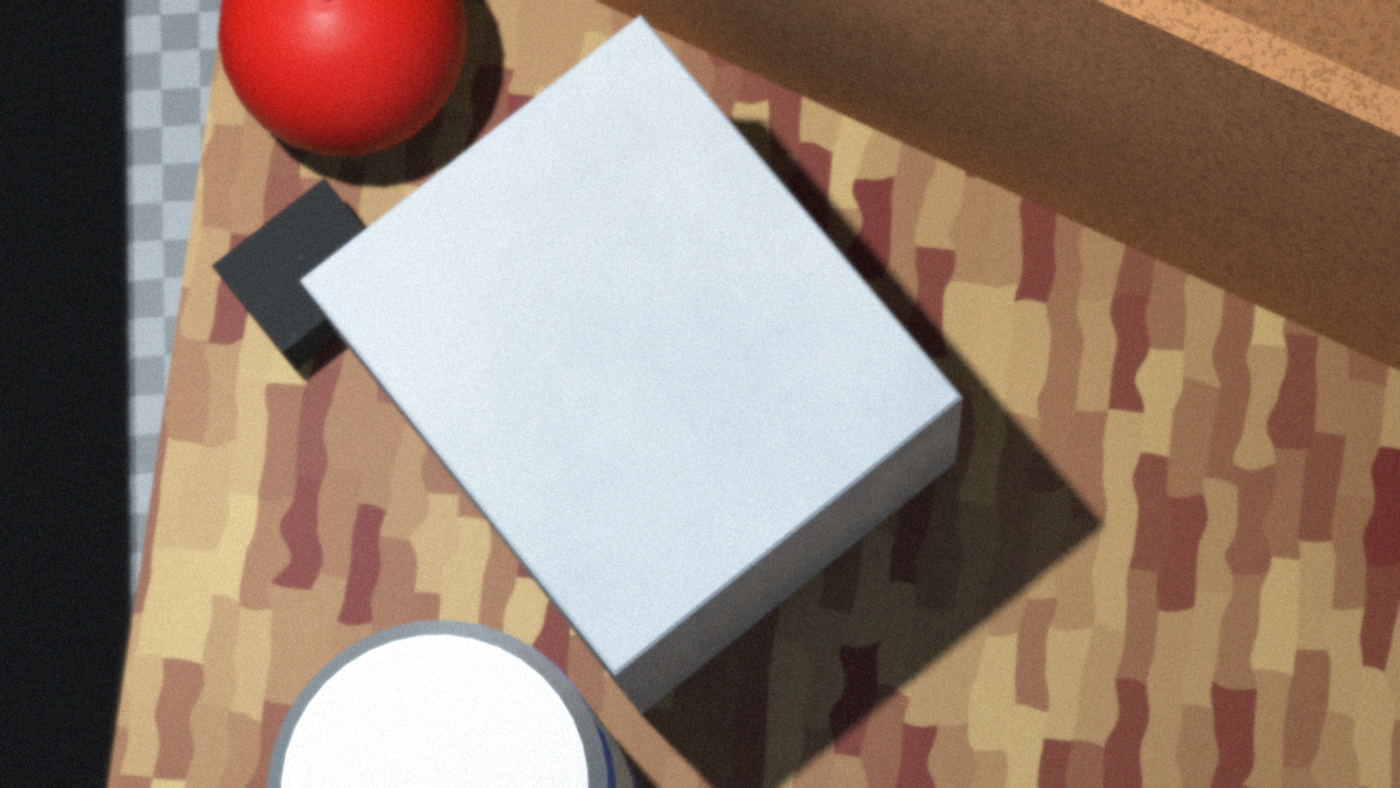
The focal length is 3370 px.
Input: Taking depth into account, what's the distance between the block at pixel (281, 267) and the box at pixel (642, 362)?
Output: 11.9 cm
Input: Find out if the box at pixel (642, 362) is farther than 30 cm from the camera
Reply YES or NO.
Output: YES
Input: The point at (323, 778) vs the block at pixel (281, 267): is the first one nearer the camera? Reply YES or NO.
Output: YES
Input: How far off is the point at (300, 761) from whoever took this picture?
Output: 72.4 cm
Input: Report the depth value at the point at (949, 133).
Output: 83.0 cm
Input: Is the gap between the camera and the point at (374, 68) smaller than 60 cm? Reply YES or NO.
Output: NO
